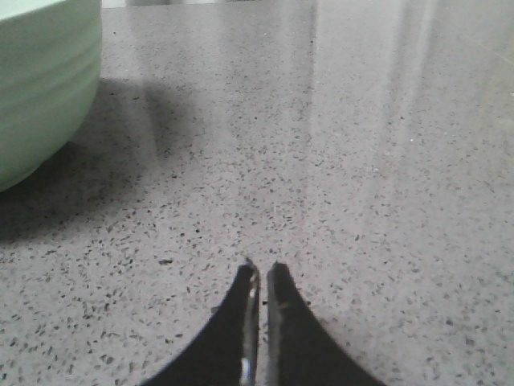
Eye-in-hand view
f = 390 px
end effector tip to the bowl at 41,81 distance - 0.131 m
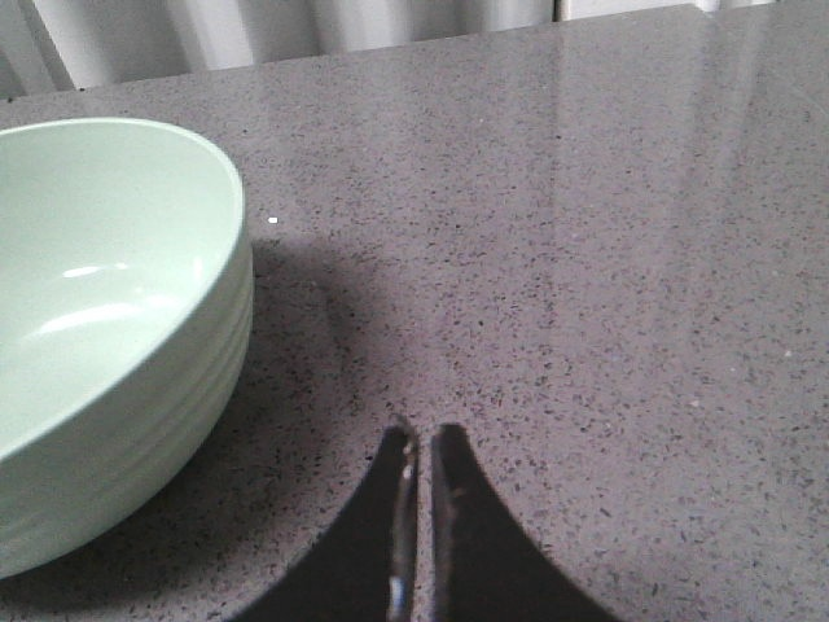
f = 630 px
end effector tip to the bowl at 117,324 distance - 0.229 m
